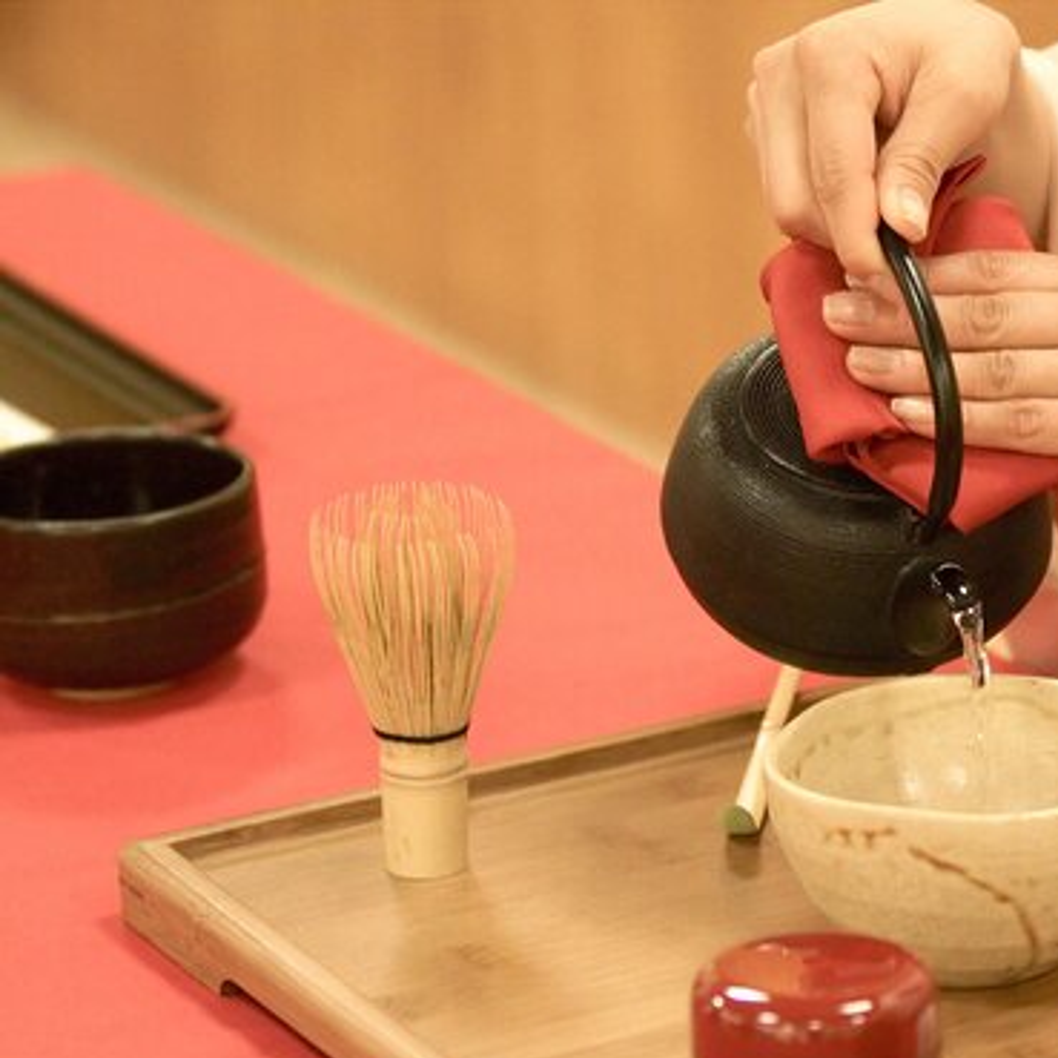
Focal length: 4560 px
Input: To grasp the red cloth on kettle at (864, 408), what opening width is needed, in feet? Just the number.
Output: 0.3
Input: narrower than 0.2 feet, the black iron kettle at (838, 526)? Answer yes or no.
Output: No.
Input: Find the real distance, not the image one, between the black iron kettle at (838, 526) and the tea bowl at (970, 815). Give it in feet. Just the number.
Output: 0.4
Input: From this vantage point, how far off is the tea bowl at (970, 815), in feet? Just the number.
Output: 4.3
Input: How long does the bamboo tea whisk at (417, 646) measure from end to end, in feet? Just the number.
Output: 0.4
